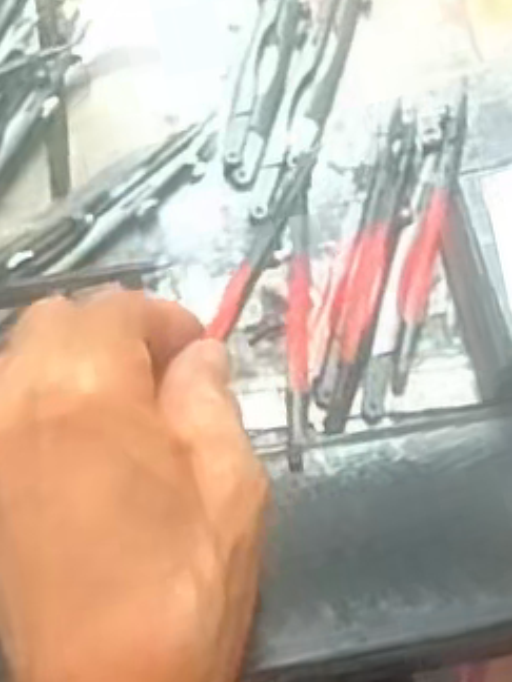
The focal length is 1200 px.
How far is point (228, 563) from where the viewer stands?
0.258 metres

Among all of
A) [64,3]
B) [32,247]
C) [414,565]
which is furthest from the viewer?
[64,3]

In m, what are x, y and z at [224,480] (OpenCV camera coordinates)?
(-0.007, 0.031, 0.268)

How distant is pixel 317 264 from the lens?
1.215ft

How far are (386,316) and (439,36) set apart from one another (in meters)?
0.113

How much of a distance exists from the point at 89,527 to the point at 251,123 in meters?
0.181

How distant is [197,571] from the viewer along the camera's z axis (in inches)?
10.00

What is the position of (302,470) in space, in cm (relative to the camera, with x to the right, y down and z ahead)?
(1.3, 3.5, 33.3)

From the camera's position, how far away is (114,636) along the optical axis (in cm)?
24.7

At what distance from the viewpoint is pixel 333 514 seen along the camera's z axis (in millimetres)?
328

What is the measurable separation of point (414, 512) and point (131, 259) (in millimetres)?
117

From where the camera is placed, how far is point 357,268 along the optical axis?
36.5cm

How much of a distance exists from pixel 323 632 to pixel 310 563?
18 mm

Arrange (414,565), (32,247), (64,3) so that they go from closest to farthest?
1. (414,565)
2. (32,247)
3. (64,3)

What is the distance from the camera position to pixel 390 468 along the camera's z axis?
1.096 ft

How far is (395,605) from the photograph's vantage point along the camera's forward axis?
12.57 inches

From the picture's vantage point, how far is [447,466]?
0.334 metres

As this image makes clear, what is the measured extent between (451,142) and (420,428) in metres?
0.100

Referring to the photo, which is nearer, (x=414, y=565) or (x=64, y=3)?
(x=414, y=565)

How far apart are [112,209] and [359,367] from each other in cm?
9.1

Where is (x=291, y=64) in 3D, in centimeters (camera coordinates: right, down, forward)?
(1.2, -9.4, 40.1)
